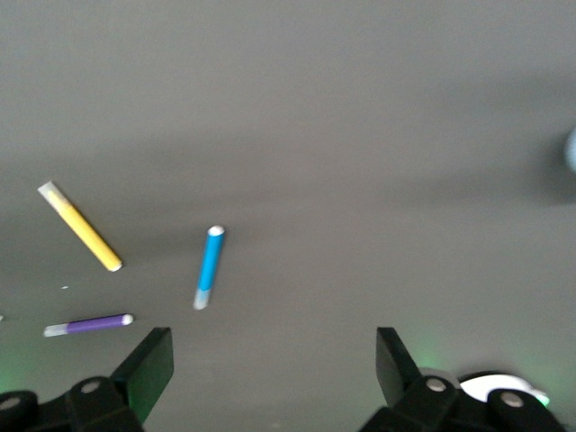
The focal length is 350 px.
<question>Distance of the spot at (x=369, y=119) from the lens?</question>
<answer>358mm</answer>
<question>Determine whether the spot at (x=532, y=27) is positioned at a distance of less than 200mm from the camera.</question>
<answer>nope</answer>
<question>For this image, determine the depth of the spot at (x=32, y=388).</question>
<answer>584mm</answer>
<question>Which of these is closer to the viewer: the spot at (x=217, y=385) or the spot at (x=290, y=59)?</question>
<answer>the spot at (x=290, y=59)</answer>
